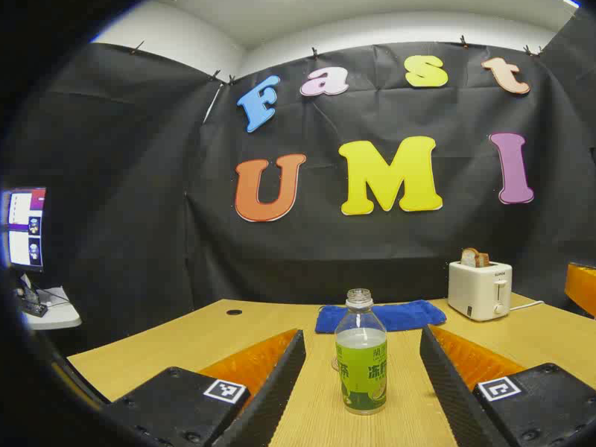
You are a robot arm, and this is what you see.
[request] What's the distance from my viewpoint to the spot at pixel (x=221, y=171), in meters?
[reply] Approximately 0.963 m.
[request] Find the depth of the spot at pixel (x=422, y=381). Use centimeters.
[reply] Approximately 24.4 cm.
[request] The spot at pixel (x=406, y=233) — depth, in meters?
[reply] Approximately 0.672 m.
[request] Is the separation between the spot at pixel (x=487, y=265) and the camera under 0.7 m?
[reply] Yes.
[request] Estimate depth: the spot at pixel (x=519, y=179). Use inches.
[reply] Approximately 21.2 in.
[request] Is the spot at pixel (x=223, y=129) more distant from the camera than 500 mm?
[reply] Yes.
